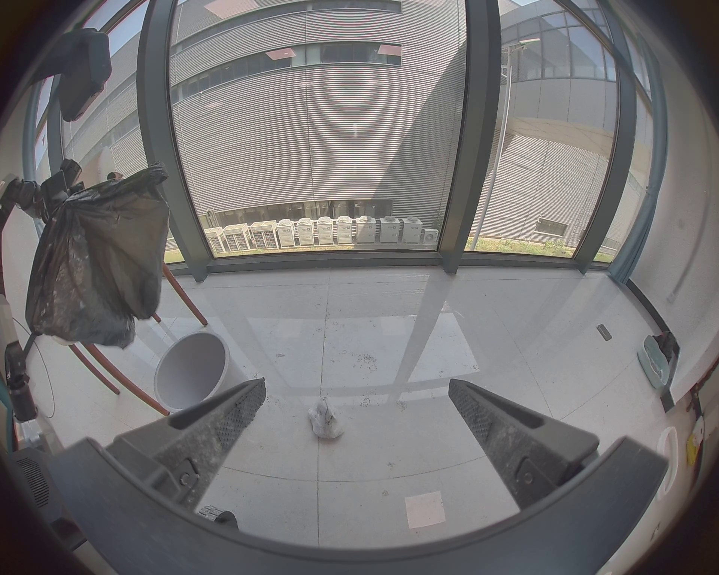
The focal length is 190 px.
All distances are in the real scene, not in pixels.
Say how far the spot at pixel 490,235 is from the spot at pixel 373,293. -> ~83.4 centimetres.
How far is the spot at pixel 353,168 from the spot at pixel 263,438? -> ~110.0 centimetres.
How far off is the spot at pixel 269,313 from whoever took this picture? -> ~81.2 centimetres.
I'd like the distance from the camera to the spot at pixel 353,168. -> ~82.7 centimetres.
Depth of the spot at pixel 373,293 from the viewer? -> ~91.5 centimetres.
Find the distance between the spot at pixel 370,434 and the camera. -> ~46.9 centimetres.
